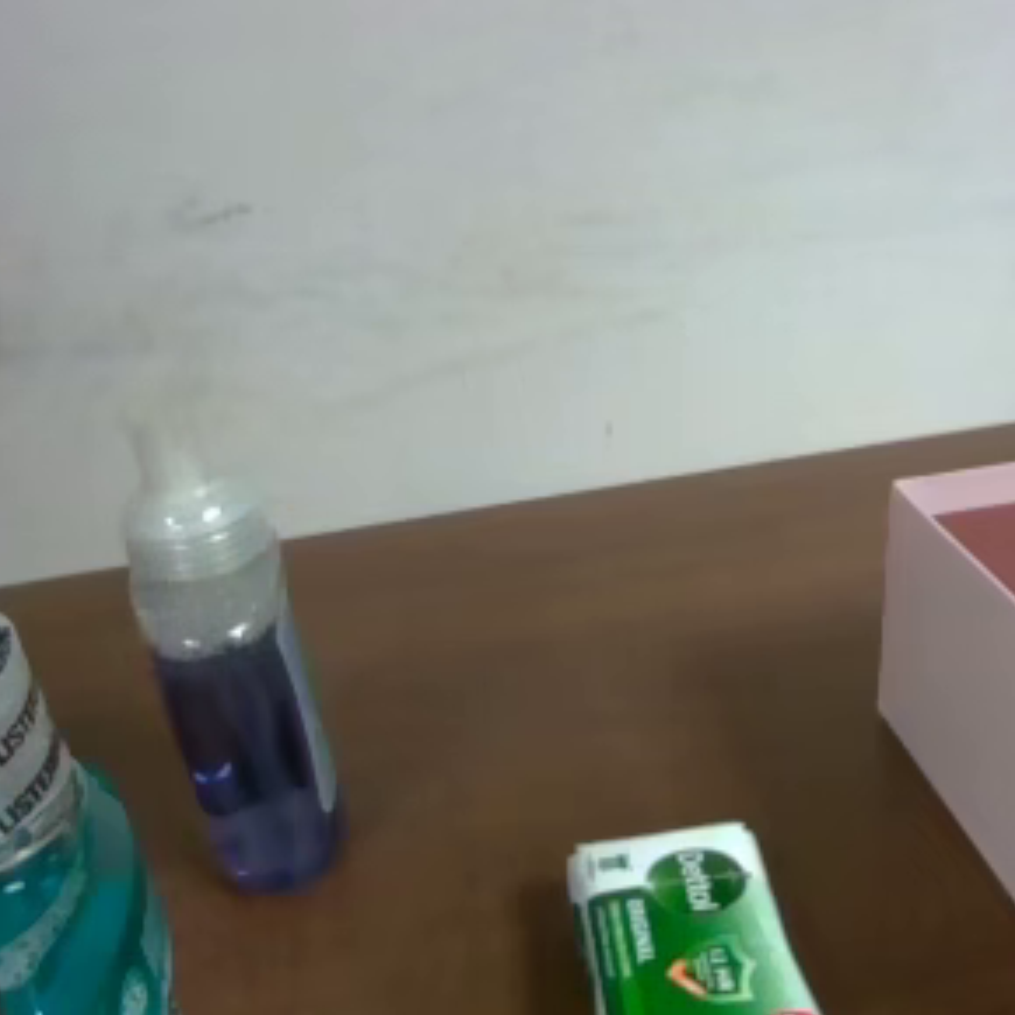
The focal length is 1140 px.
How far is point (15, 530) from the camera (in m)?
0.596
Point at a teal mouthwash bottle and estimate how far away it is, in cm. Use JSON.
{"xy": [19, 946], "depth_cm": 16.8}
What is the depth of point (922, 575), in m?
0.370
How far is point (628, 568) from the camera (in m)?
0.552
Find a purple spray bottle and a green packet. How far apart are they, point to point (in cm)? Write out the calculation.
Purple spray bottle: pixel (232, 684), depth: about 33.0 cm
Green packet: pixel (698, 981), depth: about 28.5 cm
Offset in the image plane: about 14.9 cm
Depth offset = 33.0 - 28.5 = 4.5 cm
Straight-line distance = sqrt(offset in the image plane^2 + depth offset^2) = sqrt(14.9^2 + 4.5^2) = 15.6 cm
